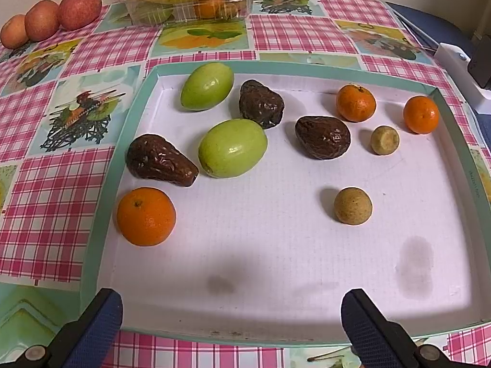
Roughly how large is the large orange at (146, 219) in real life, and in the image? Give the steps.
Physical size ~ 3.8 cm
Opposite edges: (146, 187), (146, 246)
Size in the image = 246 - 187 = 59 px
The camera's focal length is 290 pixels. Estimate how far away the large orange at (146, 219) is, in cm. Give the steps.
Depth = focal length * physical size / size in the image = 290 * 3.8 / 59 = 18.7 cm
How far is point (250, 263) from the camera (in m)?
0.189
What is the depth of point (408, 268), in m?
0.180
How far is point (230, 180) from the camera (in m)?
0.218
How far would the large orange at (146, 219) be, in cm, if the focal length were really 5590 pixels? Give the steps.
Depth = focal length * physical size / size in the image = 5590 * 3.8 / 59 = 360.0 cm
